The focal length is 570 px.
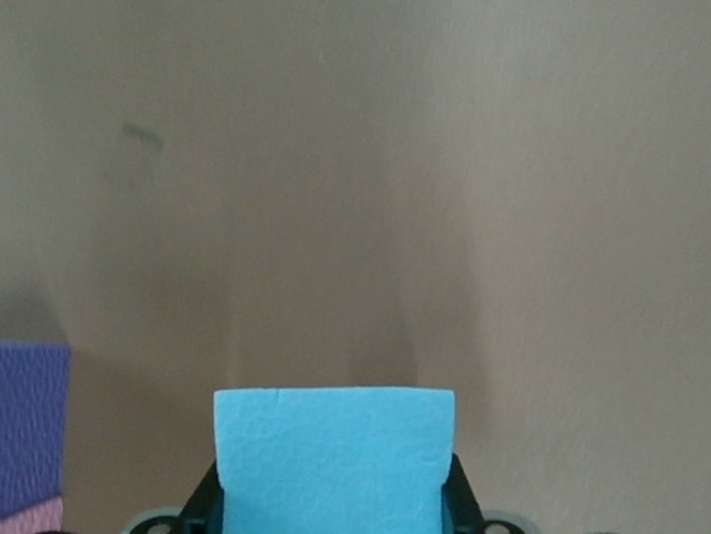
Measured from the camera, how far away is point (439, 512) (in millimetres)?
133

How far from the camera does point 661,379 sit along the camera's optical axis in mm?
198

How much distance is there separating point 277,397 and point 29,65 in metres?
0.206

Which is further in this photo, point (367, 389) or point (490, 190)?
point (490, 190)

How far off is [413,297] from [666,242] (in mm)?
95

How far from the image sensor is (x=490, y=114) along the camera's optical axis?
220mm

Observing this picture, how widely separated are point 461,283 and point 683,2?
5.44 inches

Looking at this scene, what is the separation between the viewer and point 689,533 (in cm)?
19.0

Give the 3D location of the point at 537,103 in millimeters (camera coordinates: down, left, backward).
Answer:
(-63, -70, -218)

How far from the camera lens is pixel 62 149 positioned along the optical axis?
0.800ft

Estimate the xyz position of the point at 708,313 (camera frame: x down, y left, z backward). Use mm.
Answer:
(17, -128, -199)

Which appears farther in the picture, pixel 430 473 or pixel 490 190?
pixel 490 190

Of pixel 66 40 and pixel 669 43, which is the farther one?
pixel 66 40

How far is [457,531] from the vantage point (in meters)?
0.121

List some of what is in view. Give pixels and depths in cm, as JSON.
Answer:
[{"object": "light blue block", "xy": [335, 509], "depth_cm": 13.4}]

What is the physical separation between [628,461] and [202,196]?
7.49 inches

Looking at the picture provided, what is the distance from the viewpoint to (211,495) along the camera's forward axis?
0.134 meters

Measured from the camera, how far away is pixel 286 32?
0.237 metres
